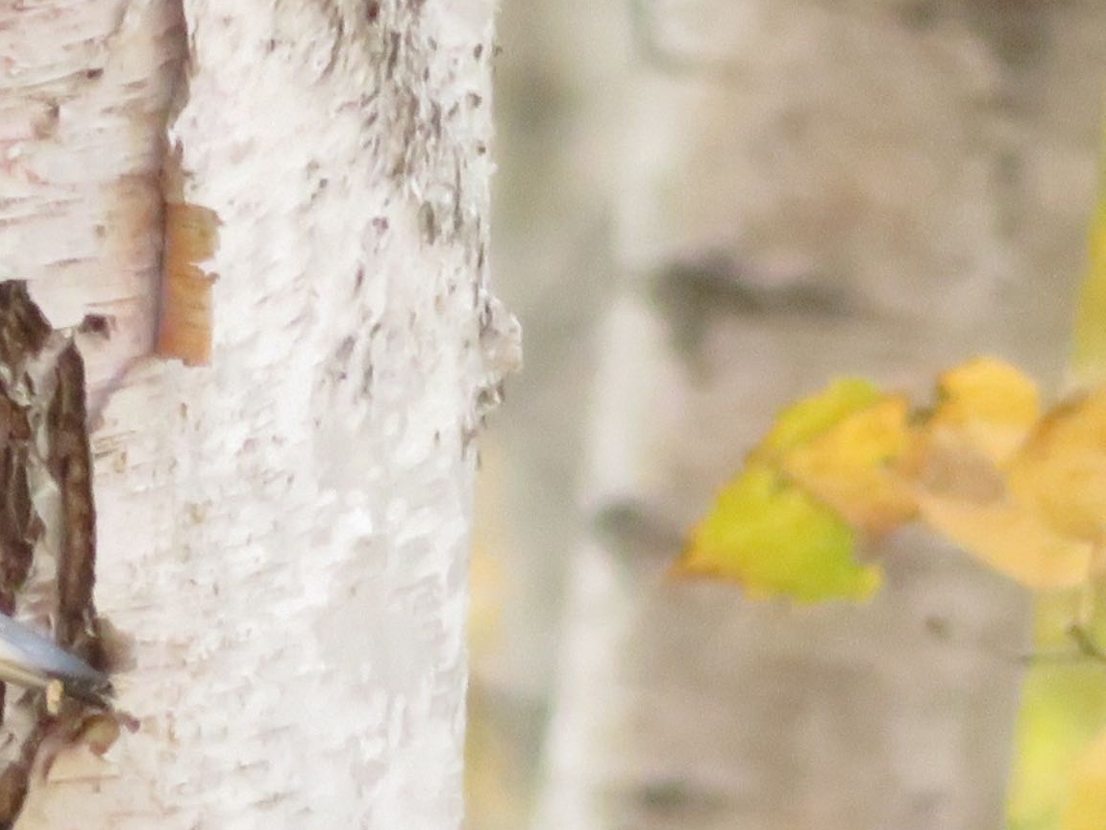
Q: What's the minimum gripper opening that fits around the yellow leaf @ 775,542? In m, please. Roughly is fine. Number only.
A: 0.04
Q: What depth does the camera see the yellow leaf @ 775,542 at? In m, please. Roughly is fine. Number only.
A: 0.86
